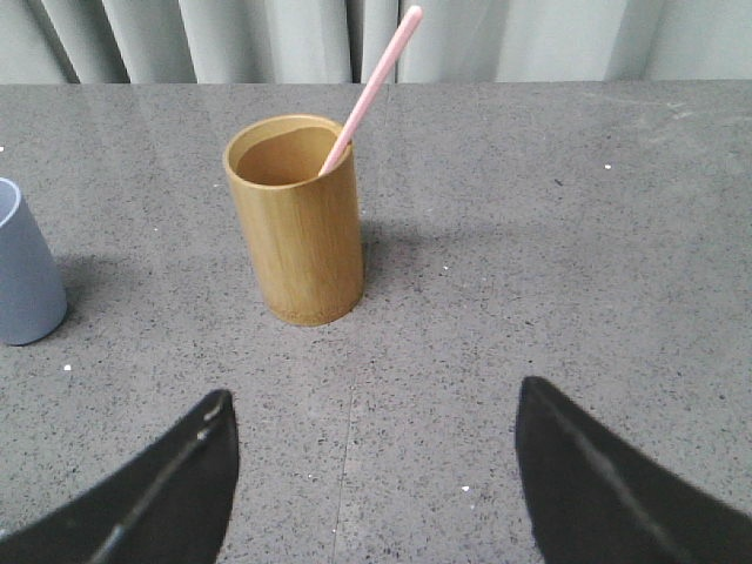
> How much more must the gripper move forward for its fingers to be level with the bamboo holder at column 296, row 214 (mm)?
About 236 mm
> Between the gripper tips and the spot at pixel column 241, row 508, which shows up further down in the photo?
The spot at pixel column 241, row 508
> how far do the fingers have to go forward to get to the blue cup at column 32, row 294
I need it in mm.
About 269 mm
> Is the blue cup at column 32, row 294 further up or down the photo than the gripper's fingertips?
Up
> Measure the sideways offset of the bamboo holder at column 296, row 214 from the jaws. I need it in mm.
Left: 50 mm
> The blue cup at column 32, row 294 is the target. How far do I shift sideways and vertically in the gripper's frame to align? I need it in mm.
Left: 238 mm and down: 86 mm
